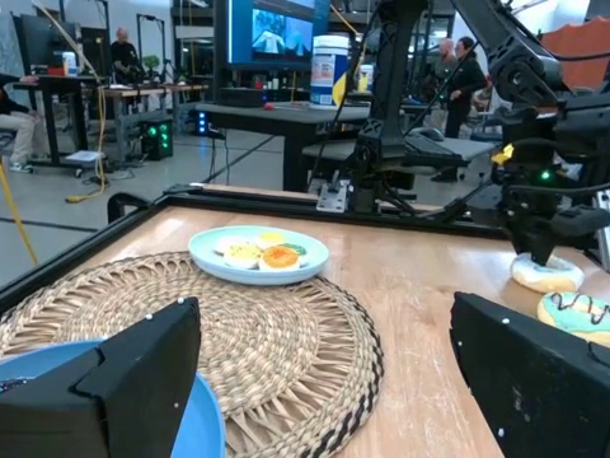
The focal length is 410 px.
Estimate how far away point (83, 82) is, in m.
3.607
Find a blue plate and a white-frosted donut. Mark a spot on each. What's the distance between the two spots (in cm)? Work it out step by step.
Blue plate: at (209, 260), depth ≈ 51.7 cm
White-frosted donut: at (555, 277), depth ≈ 51.1 cm
Gap across the image ≈ 43.5 cm
Depth gap = 51.7 - 51.1 = 0.6 cm
Distance = √(gap across the image² + depth gap²) = √(43.5² + 0.6²) = 43.5 cm
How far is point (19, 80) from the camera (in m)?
3.499
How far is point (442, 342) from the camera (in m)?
0.410
